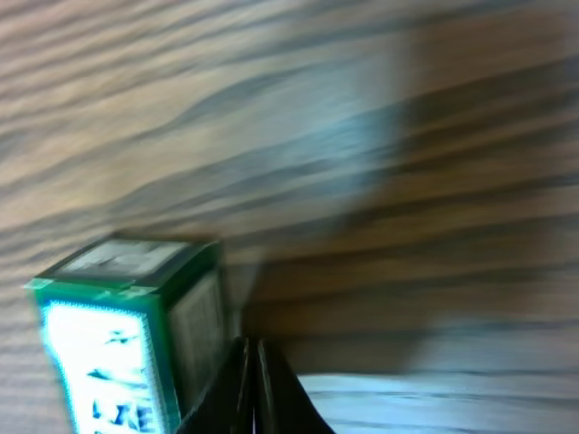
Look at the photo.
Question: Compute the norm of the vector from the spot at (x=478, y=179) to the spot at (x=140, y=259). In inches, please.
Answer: 2.7 inches

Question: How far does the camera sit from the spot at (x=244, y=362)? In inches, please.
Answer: 3.1 inches

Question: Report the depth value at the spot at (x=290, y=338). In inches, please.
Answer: 3.7 inches

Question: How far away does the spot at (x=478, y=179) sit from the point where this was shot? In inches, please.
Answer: 2.8 inches

